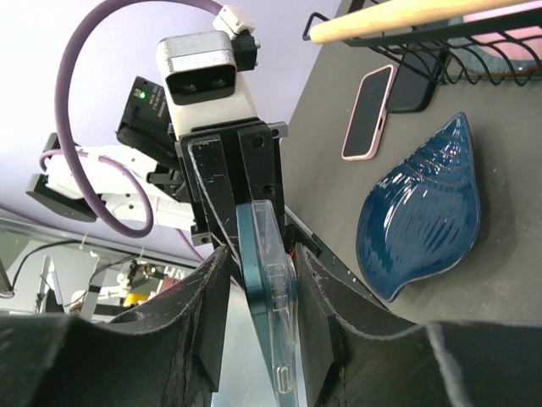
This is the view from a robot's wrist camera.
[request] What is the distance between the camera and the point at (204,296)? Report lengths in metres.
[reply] 0.089m
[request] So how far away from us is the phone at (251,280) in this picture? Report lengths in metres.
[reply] 0.137m
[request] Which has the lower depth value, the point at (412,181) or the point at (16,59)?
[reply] The point at (412,181)
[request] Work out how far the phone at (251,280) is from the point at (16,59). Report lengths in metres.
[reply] 0.743m
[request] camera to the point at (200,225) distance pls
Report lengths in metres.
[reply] 0.262m
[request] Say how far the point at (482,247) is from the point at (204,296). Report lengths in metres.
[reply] 0.322m
